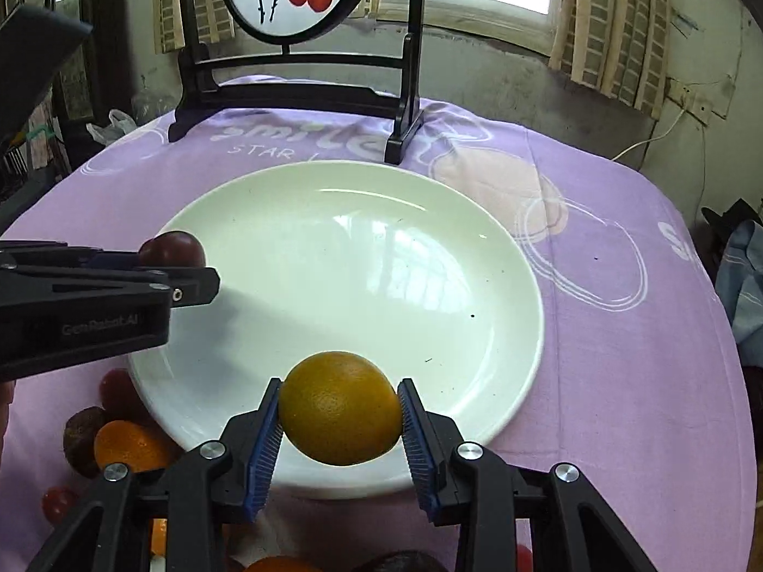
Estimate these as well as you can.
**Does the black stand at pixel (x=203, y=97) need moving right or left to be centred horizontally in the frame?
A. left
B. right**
B. right

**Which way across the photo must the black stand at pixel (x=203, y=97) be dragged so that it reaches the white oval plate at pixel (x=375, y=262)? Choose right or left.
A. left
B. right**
B. right

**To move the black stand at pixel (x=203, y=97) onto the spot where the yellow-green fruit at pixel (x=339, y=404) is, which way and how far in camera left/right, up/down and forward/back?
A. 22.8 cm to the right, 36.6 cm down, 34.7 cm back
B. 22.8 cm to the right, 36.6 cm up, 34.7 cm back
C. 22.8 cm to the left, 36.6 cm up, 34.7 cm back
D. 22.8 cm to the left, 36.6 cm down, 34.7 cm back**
A. 22.8 cm to the right, 36.6 cm down, 34.7 cm back

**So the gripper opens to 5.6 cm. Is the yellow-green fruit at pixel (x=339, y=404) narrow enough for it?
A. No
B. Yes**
B. Yes

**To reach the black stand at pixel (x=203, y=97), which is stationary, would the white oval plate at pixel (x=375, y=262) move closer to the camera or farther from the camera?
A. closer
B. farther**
B. farther

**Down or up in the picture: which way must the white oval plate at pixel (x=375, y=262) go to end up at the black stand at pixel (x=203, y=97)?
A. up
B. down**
A. up

